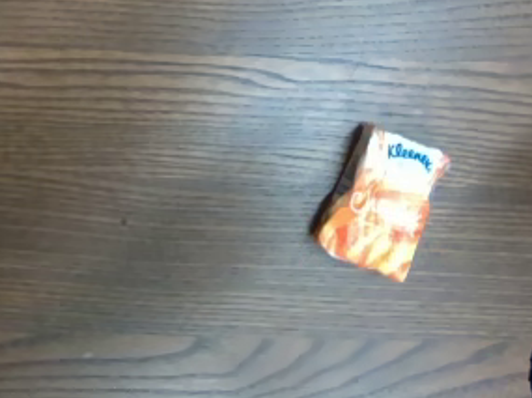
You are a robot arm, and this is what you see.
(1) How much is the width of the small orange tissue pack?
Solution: 0.050 meters.
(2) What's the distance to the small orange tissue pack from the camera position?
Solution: 0.323 meters.
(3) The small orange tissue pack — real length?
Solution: 0.072 meters.
